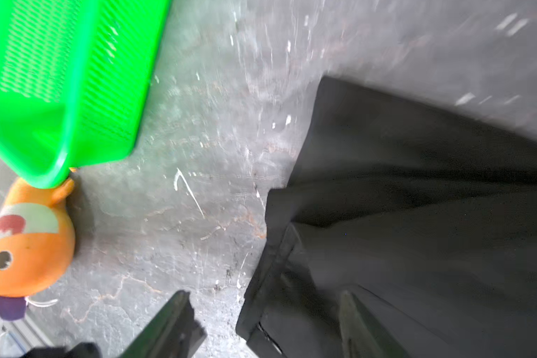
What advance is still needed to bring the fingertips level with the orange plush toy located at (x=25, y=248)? Close to 16.8 centimeters.
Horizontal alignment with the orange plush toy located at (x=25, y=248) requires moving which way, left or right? Easy: left.
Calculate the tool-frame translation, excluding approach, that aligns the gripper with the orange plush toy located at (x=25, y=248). Move the gripper 31.8 centimeters left and 13.9 centimeters down.
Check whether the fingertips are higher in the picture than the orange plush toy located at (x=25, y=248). No.
